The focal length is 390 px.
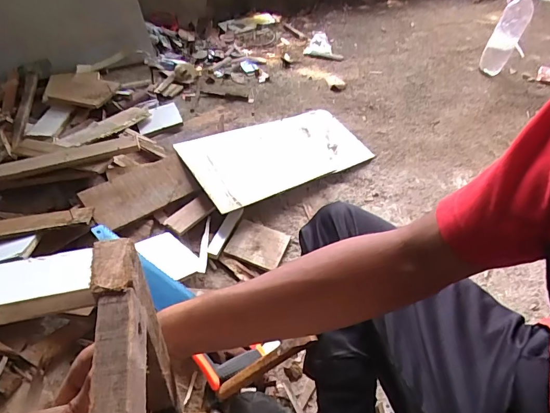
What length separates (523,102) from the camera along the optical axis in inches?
57.80

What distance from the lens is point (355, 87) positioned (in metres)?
1.529

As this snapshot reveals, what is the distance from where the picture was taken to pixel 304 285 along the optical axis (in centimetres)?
38.2

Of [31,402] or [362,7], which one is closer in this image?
[31,402]

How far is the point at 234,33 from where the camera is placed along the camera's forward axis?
5.765 ft

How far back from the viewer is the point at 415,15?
2.013 meters

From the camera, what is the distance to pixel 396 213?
3.529 feet

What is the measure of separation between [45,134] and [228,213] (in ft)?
2.047

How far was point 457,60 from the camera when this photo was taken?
1698mm

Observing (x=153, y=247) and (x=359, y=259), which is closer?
(x=359, y=259)

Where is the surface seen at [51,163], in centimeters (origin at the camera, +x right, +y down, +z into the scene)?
(-54.4, -10.5, 95.2)

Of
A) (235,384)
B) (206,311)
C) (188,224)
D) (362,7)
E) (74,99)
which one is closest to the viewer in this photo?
(206,311)

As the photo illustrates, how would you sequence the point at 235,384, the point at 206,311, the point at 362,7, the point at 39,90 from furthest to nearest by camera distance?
the point at 362,7
the point at 39,90
the point at 235,384
the point at 206,311

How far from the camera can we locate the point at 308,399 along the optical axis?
72.8 cm

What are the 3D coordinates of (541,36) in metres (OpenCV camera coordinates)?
(1.235, -0.788, 1.854)

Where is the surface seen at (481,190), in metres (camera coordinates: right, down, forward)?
(0.171, -0.013, 0.331)

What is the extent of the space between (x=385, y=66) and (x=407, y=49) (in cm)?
21.6

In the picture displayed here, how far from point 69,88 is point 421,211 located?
1.155 metres

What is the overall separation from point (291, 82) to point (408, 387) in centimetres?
127.4

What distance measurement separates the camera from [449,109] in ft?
4.706

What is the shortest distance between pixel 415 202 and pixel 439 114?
484 mm

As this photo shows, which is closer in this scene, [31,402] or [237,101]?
[31,402]

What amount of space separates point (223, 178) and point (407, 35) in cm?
132.7
